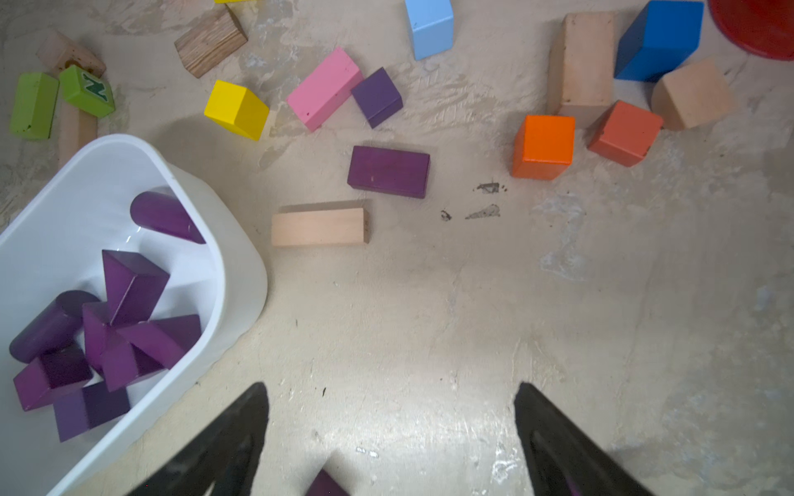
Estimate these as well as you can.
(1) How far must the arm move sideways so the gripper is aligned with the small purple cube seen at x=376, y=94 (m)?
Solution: Probably 0.015 m left.
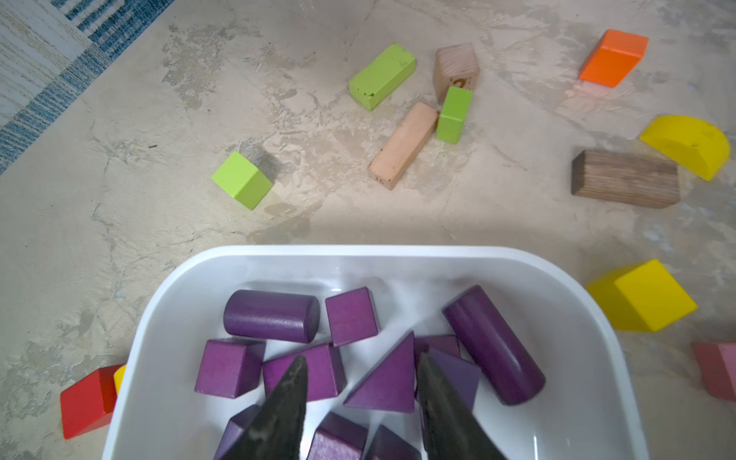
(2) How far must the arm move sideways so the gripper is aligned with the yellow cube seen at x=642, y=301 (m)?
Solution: Probably 0.164 m right.
